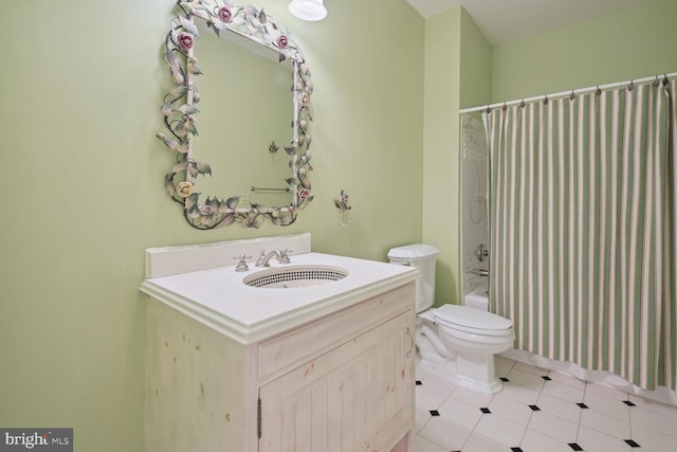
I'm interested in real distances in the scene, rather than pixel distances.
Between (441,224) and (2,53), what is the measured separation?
243 cm

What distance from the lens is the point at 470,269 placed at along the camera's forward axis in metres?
2.64

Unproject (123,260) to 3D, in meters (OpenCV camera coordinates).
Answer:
(-0.70, 0.11, 1.05)

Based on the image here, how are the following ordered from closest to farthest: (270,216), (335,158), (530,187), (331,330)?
(331,330), (270,216), (335,158), (530,187)

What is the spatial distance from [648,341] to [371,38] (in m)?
2.39

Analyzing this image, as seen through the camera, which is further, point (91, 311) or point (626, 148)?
point (626, 148)

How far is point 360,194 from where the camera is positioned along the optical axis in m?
2.01

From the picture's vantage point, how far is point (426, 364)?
7.43 feet

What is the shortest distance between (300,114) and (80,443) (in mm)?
1475

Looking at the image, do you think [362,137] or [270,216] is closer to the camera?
[270,216]

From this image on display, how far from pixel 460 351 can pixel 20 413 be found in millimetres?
2056

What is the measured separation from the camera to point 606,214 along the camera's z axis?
193cm

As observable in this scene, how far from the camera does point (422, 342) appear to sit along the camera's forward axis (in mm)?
2342

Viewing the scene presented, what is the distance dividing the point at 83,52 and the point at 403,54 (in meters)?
2.01

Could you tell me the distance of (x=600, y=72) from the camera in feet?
8.55

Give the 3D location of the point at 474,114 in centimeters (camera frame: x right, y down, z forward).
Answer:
(112, -92, 268)

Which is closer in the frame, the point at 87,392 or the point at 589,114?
the point at 87,392

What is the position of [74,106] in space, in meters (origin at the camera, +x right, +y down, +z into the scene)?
(-0.77, -0.35, 0.95)

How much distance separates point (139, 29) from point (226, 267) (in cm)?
86

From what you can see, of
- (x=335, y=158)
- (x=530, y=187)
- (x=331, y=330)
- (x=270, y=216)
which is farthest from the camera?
(x=530, y=187)

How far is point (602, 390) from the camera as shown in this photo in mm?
2012

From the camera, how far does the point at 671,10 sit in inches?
91.3

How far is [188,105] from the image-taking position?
116 cm
